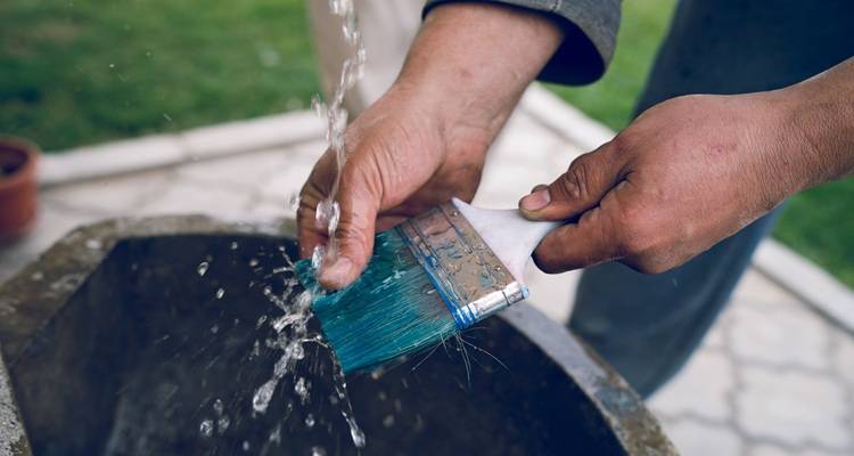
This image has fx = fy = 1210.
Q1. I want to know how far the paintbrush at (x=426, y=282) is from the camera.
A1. 74.7 cm, roughly.

